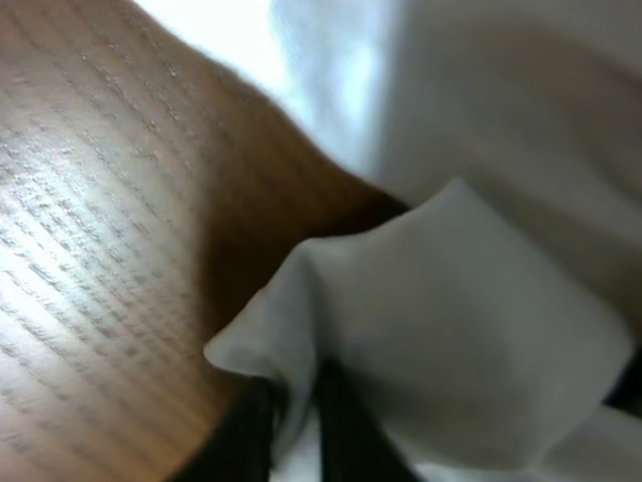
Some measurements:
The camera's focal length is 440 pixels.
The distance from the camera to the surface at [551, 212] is 0.085m.
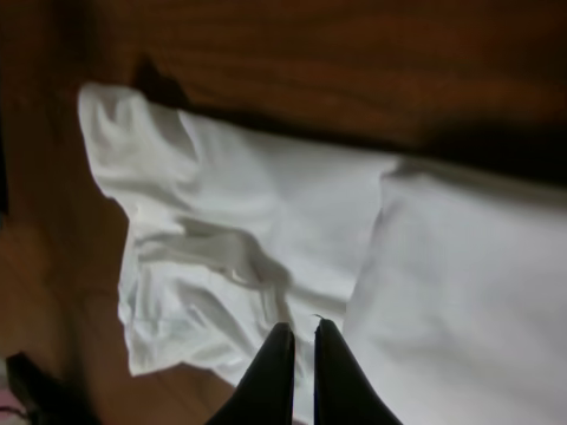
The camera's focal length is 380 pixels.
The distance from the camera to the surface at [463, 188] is 0.159m.
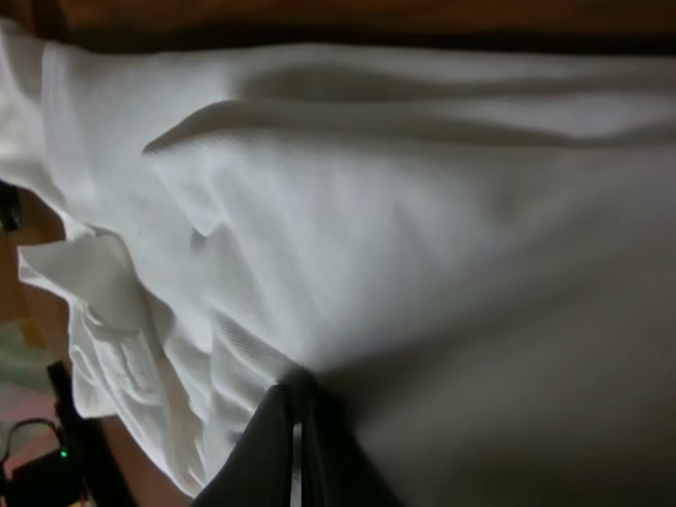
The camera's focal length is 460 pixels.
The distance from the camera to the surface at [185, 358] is 0.135m.
